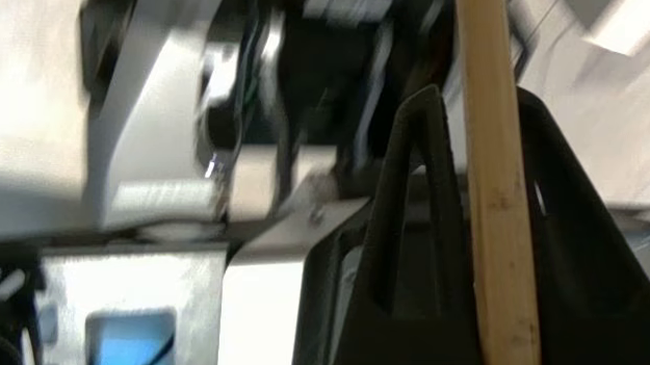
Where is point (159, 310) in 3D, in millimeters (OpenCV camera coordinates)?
(-105, 82, 456)

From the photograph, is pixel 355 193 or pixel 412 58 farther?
pixel 412 58

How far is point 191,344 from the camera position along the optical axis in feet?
1.548

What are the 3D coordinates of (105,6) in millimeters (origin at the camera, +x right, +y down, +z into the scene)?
(-244, -198, 776)

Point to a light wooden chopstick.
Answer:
(493, 255)

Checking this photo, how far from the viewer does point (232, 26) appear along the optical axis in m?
0.828

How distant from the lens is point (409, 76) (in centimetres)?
94.9

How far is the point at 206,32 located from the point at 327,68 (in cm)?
17.9

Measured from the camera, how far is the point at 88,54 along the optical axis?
0.825 m

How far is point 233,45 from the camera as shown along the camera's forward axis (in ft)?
2.797

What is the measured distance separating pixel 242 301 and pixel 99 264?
0.303 ft

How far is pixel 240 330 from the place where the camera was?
47.2 centimetres

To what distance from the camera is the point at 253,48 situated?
2.845 feet

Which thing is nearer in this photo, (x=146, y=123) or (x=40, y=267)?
(x=40, y=267)

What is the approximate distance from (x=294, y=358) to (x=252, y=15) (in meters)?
0.457

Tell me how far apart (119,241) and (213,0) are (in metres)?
0.398

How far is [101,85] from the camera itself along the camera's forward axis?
0.850 metres
